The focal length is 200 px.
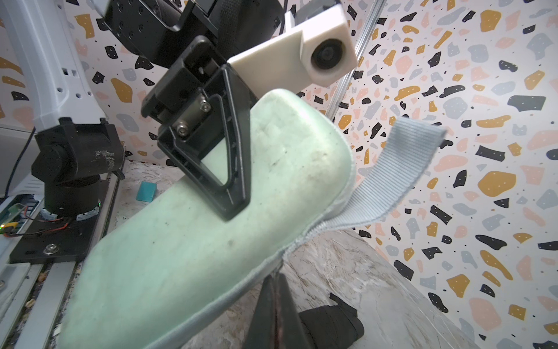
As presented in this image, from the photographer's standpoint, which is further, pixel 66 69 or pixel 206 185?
pixel 66 69

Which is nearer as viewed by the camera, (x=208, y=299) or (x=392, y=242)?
(x=208, y=299)

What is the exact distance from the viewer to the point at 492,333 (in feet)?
1.488

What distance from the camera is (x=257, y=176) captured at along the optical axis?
0.098 m

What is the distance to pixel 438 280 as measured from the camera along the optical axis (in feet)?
1.778

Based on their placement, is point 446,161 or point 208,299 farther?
point 446,161

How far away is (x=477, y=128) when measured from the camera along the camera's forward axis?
52.1 centimetres

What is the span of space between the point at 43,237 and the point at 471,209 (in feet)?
2.847

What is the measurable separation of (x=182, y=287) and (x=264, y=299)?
0.039 m

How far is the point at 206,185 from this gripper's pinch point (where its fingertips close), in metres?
0.060

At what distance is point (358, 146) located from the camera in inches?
31.04

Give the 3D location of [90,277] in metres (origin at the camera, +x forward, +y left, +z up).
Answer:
(0.117, 0.110, -0.058)

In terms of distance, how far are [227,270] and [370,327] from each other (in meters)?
0.423

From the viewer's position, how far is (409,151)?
0.084m

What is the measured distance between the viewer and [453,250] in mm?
526

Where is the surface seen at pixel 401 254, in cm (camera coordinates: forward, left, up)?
(62.1, -40.4, -24.0)

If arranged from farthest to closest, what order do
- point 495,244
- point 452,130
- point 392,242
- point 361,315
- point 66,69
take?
1. point 392,242
2. point 452,130
3. point 495,244
4. point 361,315
5. point 66,69

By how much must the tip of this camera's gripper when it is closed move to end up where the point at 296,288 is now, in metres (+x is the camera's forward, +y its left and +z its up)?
(0.289, -0.043, -0.159)

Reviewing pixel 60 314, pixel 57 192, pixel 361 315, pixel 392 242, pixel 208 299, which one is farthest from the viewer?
pixel 392 242

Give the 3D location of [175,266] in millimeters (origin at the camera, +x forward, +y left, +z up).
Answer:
(94, 48, -42)

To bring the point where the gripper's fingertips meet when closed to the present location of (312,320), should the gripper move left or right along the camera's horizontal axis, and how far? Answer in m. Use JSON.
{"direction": "right", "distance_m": 0.057}

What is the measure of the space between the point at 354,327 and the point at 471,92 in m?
0.643

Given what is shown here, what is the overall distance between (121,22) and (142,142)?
1.630 feet

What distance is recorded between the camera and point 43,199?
318mm

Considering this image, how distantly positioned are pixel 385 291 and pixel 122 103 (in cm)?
84.2

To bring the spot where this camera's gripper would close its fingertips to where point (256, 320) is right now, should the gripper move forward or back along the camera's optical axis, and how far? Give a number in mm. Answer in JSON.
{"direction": "back", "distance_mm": 28}

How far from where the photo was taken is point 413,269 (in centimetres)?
59.2
